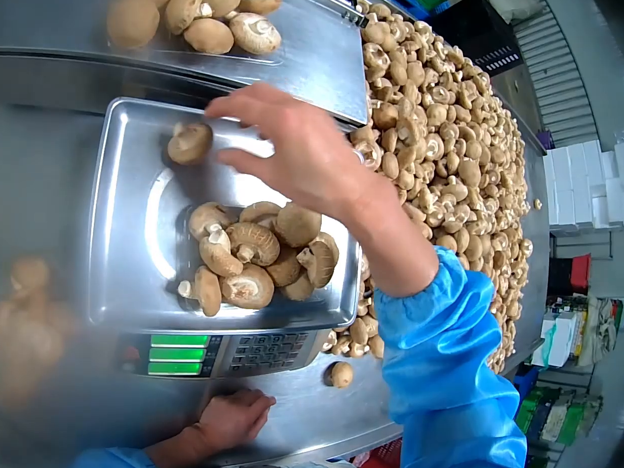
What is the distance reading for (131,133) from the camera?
0.265 metres

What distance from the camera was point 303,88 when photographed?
0.325 m

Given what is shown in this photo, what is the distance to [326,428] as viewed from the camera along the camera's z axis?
55.9 cm

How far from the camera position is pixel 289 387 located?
49.3 cm

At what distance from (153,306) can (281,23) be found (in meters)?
0.360

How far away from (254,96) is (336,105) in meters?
0.148

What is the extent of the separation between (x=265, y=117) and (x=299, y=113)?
0.024 meters

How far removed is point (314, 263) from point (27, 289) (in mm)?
343

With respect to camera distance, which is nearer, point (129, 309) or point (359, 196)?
point (359, 196)

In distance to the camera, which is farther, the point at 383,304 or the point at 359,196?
the point at 383,304

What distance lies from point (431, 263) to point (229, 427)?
0.334 m

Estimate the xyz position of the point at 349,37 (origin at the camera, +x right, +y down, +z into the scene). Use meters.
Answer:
(0.066, -0.267, 0.368)

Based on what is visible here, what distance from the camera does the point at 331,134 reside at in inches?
8.81

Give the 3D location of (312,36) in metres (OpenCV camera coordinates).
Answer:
(0.013, -0.245, 0.335)

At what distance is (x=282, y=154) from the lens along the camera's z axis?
8.68 inches

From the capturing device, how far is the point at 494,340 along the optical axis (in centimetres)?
25.8

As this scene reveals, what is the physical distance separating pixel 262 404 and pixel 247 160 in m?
0.356

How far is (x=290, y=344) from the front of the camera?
0.422m

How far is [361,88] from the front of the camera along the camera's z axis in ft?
1.216

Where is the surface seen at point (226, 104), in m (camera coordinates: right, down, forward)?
(-0.066, -0.105, 0.229)
